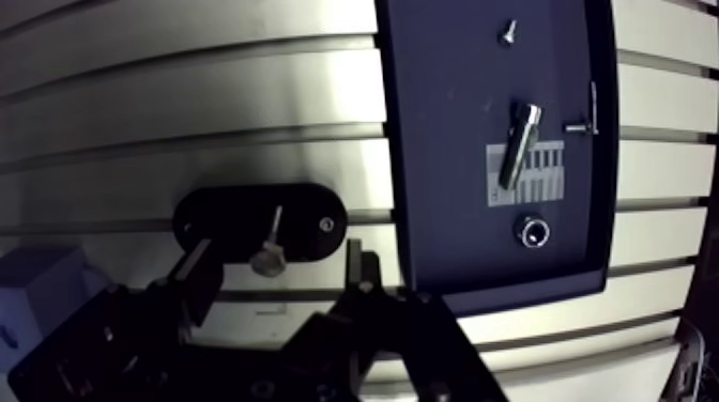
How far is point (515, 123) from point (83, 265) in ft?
0.967

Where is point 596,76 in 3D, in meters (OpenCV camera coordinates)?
(0.141, -0.079, 0.200)

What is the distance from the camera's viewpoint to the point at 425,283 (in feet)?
0.792

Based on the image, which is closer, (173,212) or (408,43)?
(408,43)

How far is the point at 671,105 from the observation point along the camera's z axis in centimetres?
21.3

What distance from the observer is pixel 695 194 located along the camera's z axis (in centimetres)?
23.2

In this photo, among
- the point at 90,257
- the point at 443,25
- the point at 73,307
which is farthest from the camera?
the point at 90,257

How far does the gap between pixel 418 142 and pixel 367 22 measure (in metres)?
0.071

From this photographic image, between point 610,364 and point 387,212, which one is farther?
point 610,364

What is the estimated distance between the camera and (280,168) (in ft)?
0.747

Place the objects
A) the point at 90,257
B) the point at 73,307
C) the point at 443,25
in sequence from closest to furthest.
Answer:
the point at 443,25, the point at 73,307, the point at 90,257

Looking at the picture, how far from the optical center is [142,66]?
0.709ft

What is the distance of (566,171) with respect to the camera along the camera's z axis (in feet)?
0.728

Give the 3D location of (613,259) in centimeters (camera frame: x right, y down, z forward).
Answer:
(18.3, 3.3, 24.7)

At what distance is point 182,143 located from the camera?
0.757 feet

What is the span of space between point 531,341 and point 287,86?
0.790ft

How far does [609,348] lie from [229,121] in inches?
12.76

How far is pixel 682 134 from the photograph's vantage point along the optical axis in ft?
0.740

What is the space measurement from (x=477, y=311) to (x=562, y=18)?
0.178m

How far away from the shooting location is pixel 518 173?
0.701 ft

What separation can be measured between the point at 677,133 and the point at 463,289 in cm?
19.9

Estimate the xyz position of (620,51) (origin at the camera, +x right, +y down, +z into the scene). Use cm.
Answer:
(17.1, -10.4, 21.0)

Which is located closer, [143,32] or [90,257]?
[143,32]
